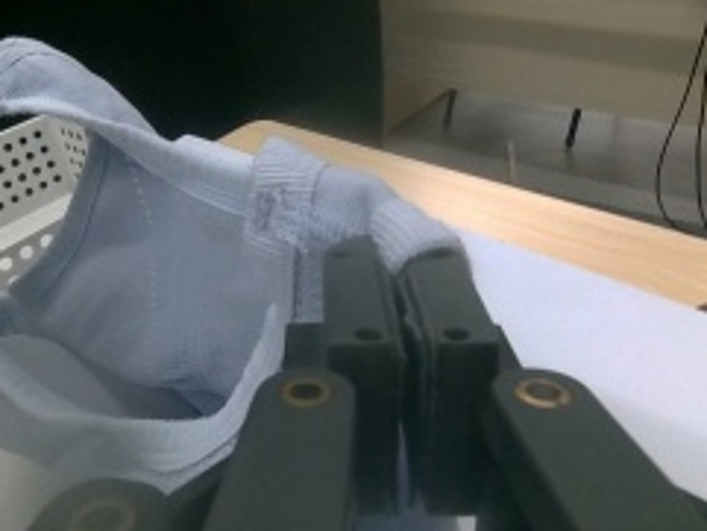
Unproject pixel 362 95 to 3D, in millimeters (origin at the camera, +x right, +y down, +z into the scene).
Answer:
(19, -384, 1428)

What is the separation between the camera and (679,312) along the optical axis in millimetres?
393

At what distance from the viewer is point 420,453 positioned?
82 millimetres

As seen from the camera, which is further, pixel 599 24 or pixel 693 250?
pixel 599 24

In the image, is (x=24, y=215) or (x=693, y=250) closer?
(x=693, y=250)

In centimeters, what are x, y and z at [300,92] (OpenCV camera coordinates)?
(-12.0, -39.0, 142.2)

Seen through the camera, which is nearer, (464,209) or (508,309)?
(508,309)

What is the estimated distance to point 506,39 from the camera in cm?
155.9

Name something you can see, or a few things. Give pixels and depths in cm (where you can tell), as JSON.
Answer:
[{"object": "cloth", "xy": [397, 256], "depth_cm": 10.1}, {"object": "garment", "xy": [133, 262]}]

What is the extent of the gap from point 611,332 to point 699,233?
1.249m

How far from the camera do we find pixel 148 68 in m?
1.161

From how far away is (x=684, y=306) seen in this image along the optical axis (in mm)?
395

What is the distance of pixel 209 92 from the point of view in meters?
1.310

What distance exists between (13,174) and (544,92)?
1.320 meters

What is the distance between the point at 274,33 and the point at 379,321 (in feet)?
4.524

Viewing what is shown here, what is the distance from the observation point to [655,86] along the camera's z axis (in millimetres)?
1401

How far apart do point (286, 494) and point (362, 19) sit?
1393 millimetres

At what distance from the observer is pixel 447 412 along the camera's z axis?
0.259ft
